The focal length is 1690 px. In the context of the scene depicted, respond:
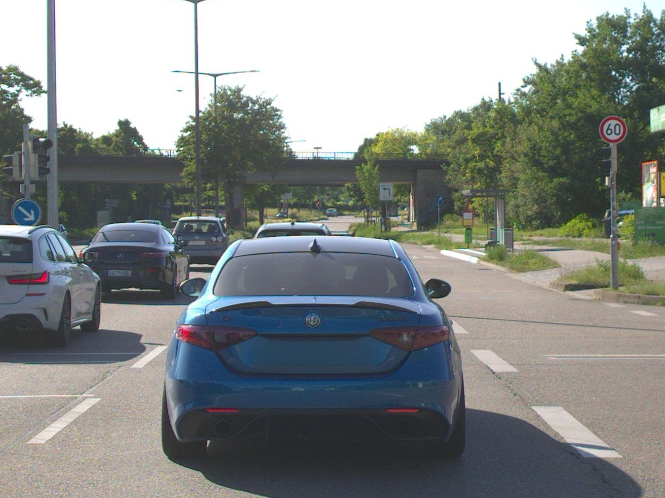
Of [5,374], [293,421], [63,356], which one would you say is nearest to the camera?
[293,421]

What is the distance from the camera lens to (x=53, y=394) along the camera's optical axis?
1465 cm

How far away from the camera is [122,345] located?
20307 mm

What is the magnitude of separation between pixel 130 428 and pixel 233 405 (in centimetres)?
317

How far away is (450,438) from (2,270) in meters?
10.3

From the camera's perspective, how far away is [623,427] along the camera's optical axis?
12579mm

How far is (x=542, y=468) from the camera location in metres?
10.5

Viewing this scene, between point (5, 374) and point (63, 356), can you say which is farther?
point (63, 356)

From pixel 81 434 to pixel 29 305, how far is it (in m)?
6.83

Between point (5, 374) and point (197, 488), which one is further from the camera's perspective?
point (5, 374)

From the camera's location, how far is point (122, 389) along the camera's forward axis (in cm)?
1514

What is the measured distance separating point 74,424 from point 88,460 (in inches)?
73.7

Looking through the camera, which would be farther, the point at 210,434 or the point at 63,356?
the point at 63,356

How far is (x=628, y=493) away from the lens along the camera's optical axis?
957 cm

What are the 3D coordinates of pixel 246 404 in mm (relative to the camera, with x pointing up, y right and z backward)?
(-852, -477, -9376)

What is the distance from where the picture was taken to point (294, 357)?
949 cm

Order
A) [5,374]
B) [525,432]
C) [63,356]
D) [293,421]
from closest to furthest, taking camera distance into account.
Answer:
[293,421]
[525,432]
[5,374]
[63,356]

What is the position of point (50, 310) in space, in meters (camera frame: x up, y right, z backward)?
(-0.69, -3.14, -18.89)

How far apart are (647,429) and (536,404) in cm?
173

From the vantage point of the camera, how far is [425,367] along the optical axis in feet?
31.3

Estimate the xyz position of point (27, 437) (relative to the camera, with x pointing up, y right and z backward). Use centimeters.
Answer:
(-130, -212, -1183)

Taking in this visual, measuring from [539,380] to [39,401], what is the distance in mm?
4751

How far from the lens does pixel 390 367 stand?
9.49 meters
